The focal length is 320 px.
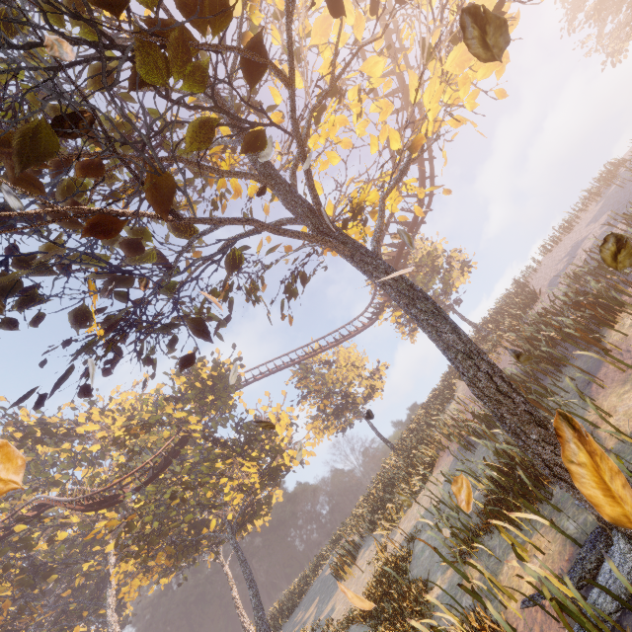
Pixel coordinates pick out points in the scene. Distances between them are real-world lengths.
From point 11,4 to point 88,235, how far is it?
2.53m

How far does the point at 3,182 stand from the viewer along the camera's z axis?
2527mm

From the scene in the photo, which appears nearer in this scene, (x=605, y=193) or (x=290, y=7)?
(x=290, y=7)

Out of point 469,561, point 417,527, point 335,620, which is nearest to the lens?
point 469,561

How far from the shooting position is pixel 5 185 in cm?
256

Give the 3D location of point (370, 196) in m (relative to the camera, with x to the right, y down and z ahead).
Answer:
(1.30, -2.84, 7.47)

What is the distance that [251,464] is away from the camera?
69.3 feet

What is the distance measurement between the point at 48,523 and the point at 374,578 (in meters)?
38.2

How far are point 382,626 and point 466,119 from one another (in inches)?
496

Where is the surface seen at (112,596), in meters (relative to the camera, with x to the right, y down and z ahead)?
(-20.11, 27.70, 31.16)

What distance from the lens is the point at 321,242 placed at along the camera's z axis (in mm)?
4535

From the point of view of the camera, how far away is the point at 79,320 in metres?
4.45

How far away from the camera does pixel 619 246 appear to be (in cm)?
189

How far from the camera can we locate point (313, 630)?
637 inches

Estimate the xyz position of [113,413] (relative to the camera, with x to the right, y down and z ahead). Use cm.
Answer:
(-2430, 1165, 3784)

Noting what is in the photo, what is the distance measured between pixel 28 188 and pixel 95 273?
1.11 metres

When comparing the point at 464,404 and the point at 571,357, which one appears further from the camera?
the point at 464,404

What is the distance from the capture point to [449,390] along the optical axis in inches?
1064

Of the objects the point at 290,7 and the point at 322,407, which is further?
the point at 322,407

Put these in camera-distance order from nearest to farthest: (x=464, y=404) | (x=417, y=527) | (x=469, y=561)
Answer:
(x=469, y=561) → (x=417, y=527) → (x=464, y=404)

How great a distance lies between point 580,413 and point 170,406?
23.5m

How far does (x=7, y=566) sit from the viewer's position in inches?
959

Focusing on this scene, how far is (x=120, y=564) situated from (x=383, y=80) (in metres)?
42.6
